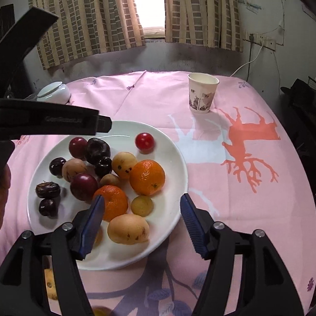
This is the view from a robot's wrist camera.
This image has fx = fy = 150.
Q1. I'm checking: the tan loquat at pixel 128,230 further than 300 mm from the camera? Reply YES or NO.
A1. NO

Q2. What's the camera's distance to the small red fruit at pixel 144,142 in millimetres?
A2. Close to 234 mm.

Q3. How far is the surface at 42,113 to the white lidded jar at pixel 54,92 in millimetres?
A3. approx 478 mm

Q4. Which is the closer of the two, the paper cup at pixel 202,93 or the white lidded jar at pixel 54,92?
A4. Should be the paper cup.

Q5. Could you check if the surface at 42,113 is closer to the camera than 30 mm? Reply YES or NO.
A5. NO

